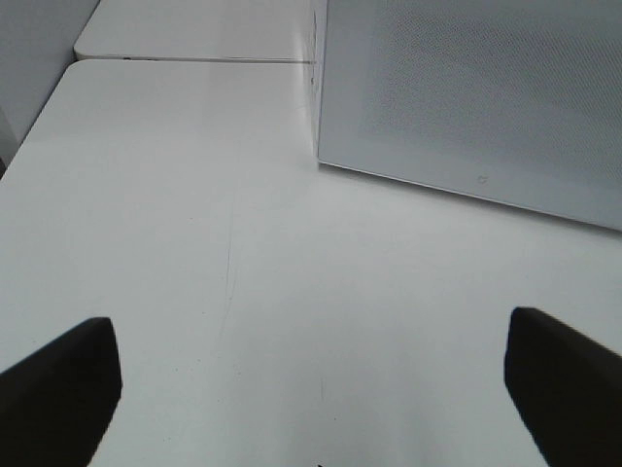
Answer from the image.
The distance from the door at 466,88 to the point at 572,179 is 14.0cm.
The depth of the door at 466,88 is 42.1cm.
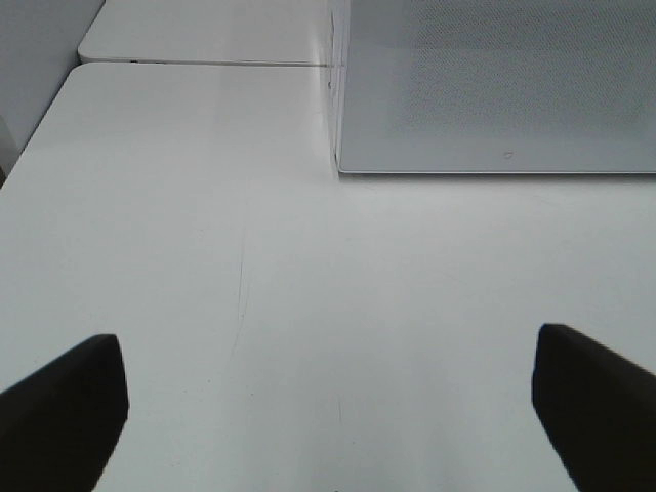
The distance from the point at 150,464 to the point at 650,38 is 51.7cm.
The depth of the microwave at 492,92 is 46.7cm.
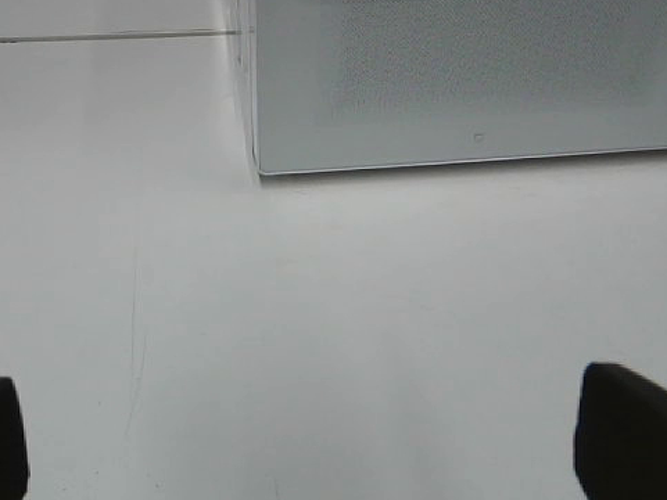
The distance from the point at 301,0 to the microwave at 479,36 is 11.9cm.
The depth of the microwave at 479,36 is 43.7cm.
